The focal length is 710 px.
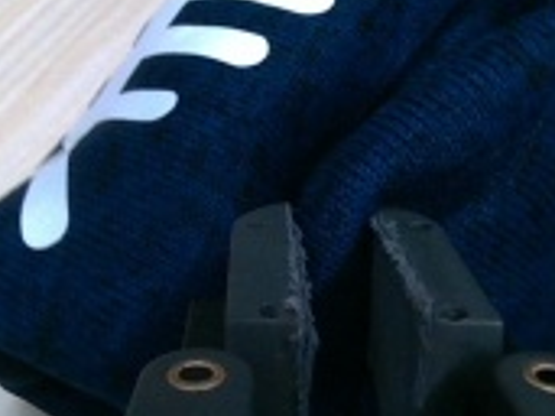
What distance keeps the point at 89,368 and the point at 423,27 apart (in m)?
0.093

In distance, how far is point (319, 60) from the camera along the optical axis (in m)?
0.127

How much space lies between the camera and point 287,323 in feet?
0.256

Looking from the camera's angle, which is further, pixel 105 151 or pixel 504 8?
pixel 504 8

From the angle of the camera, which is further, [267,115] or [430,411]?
[267,115]

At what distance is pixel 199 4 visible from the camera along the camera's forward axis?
0.487 feet

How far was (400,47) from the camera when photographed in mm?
140

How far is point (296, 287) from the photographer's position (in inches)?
3.37

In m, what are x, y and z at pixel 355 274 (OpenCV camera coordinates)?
(0.012, 0.010, 0.104)

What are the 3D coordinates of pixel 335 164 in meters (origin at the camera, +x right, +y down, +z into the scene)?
(0.009, -0.007, 0.110)

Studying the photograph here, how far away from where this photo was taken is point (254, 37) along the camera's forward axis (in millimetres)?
131

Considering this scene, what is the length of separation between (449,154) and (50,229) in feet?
0.214

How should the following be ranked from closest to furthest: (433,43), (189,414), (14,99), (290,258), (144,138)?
(189,414) → (290,258) → (144,138) → (433,43) → (14,99)

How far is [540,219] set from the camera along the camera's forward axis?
0.135 metres

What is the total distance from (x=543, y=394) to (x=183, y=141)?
6.9 centimetres

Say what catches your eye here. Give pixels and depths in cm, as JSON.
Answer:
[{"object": "cloth", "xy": [491, 125], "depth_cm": 11.9}]

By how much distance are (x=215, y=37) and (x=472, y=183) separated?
5.4cm

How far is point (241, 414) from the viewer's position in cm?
6.6
